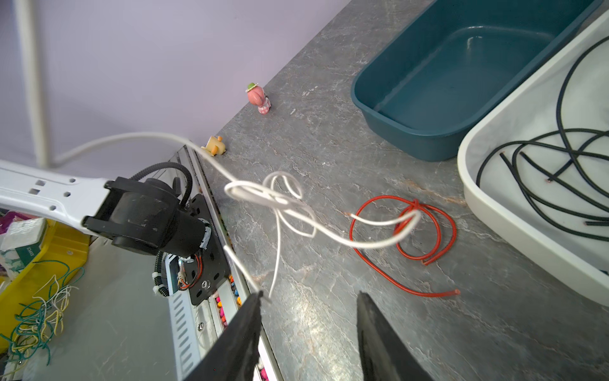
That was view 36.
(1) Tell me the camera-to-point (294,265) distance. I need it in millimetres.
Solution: 282 millimeters from the camera.
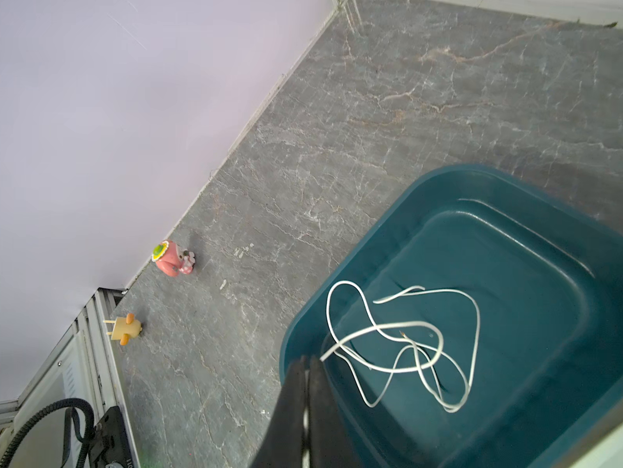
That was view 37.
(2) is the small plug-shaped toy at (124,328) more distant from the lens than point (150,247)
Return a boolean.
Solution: false
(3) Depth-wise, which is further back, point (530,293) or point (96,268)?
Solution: It's point (96,268).
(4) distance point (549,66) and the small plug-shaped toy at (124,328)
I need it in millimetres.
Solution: They're about 630 millimeters apart.
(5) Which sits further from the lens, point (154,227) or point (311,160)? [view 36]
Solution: Point (311,160) is the farther one.
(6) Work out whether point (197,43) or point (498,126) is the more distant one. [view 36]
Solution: Point (197,43) is further away.
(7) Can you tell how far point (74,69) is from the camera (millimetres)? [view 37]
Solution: Somewhere near 317 millimeters.
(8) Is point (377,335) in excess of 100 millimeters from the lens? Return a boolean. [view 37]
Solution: true
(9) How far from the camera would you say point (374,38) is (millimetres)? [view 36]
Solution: 435 millimeters, roughly.
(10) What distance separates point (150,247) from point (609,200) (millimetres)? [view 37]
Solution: Around 654 millimeters, point to point.
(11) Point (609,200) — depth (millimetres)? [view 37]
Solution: The camera is 219 millimeters from point (609,200).
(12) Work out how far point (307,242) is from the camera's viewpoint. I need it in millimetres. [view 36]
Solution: Roughly 290 millimeters from the viewpoint.
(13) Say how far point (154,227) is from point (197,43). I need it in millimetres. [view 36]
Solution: approx 413 millimeters
